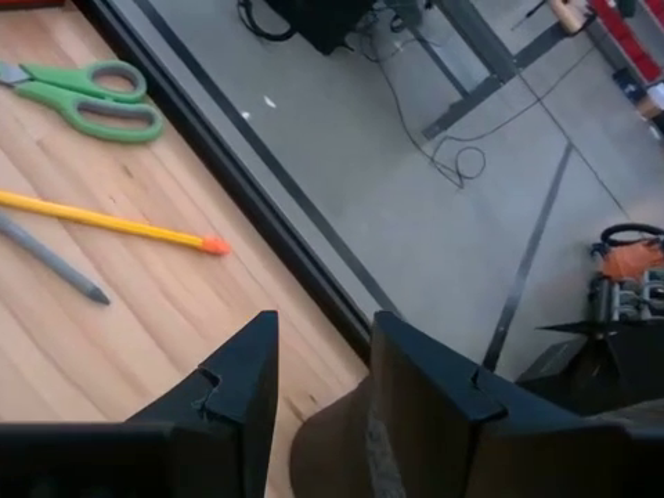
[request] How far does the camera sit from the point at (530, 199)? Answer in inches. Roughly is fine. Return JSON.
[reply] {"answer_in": 124}
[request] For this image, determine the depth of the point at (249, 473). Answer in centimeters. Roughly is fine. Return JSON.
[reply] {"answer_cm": 7}
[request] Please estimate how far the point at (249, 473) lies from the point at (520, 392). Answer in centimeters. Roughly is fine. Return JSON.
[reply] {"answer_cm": 4}
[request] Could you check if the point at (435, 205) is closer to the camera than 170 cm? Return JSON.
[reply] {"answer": false}
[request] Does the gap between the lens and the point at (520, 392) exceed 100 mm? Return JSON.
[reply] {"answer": false}
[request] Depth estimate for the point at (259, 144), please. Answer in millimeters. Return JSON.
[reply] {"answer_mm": 1705}
